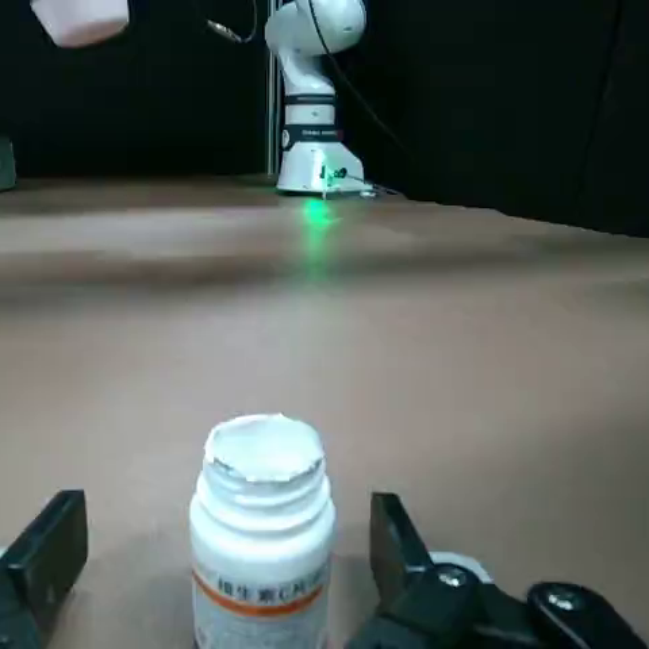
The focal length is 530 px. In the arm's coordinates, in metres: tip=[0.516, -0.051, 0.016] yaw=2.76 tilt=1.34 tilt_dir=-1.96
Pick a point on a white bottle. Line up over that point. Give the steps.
White bottle: at (262, 541)
Spot straight below the gripper: (233, 550)
Offset right in the picture: about 0.010 m
Offset up in the picture: about -0.040 m
Picture right, in the arm's axes = (cos(yaw), sin(yaw)) = (cos(2.76), sin(2.76)) = (-0.928, 0.372)
Picture up, in the arm's axes = (-sin(yaw), cos(yaw)) = (-0.372, -0.928)
Move = offset right * picture right + offset up * picture up = 0.010 * (-0.928, 0.372) + (-0.040) * (-0.372, -0.928) = (0.006, 0.041) m
Goal = tip + move = (0.516, -0.051) + (0.006, 0.041) = (0.522, -0.010) m
Distance to move = sqrt(0.006^2 + 0.041^2) = 0.041 m
Already lined up (within 0.02 m)? 0.041 >= 0.02, so no
